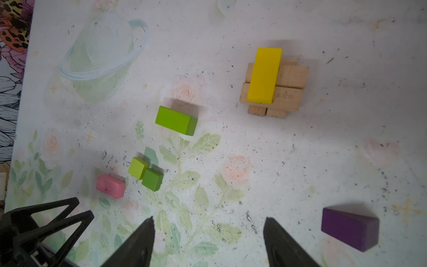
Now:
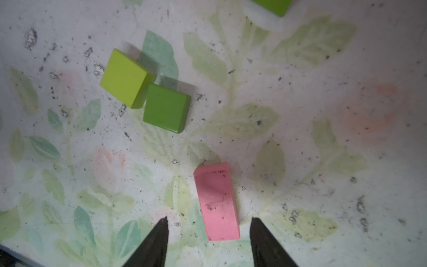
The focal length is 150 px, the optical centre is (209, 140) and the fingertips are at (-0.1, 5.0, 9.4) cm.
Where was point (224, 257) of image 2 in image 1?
[189, 259]
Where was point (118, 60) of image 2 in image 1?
[134, 161]
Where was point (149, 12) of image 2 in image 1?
[146, 140]
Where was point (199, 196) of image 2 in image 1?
[172, 220]
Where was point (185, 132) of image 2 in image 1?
[163, 187]
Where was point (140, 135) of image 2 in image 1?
[144, 191]
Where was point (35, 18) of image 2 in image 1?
[106, 147]
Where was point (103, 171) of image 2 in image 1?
[128, 212]
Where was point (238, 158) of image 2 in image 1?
[186, 198]
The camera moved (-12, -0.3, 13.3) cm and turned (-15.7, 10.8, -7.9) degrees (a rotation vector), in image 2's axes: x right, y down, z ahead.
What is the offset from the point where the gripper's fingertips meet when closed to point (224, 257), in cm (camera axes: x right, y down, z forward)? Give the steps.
Match in image 1: (189, 259)
Lens distortion: small
Corrected for the turn = (189, 259) rotated by (15.7, -10.8, 7.9) degrees = (152, 202)
Shift in x = 152 − 224 = -72 px
Pixels from centre = 152 − 209 = -57 px
Depth = (focal length × move right − pixels from centre × move ahead) / shift = (150 × (-12) − (-57) × 13.3) / (-72) = (-1800 − (-758.1)) / (-72) = -1041.9 / (-72) = 14.5 cm
Right of the camera ≈ 1.5 cm
Down from the camera ≈ 10.5 cm
Offset = (right, down, depth) − fingertips = (1.5, 10.5, 14.5) − (-0.1, 5.0, 9.4) = (1.6, 5.5, 5.1) cm
Between the fingers? no
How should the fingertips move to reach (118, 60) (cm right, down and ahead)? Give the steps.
Match in image 1: (134, 161)
Lens distortion: small, but non-square pixels can throw off triangulation
Depth by eye ≈ 11.1 cm
Right of the camera ≈ -6.8 cm
Down from the camera ≈ -5.6 cm
Offset = (right, down, depth) − fingertips = (-6.8, -5.6, 11.1) − (-0.1, 5.0, 9.4) = (-6.7, -10.6, 1.7) cm
Between the fingers? no
